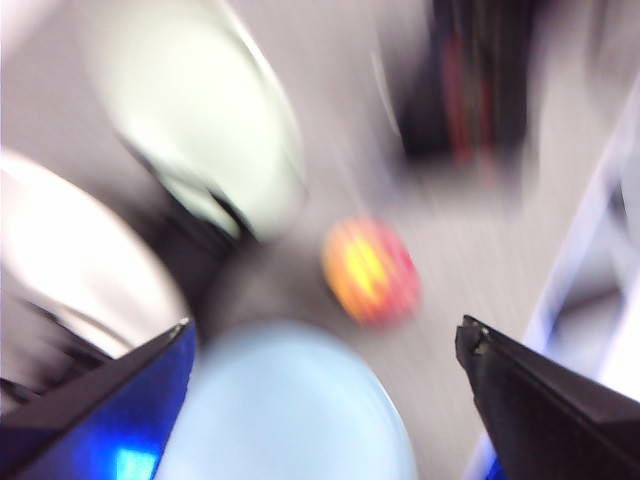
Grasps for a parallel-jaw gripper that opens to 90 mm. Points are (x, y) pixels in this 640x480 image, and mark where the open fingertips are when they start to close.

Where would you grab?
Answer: [[325, 295], [425, 268]]

